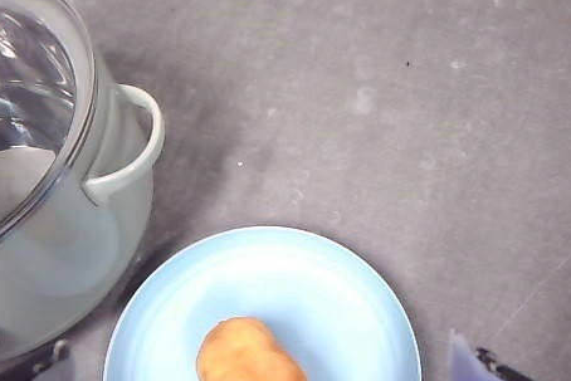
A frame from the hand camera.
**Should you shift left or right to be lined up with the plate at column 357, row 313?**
Right, as far as I can tell.

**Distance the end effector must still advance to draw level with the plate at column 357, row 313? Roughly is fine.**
9 inches ahead.

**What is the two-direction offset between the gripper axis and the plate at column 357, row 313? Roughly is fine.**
Move 2 inches to the right and 4 inches down.

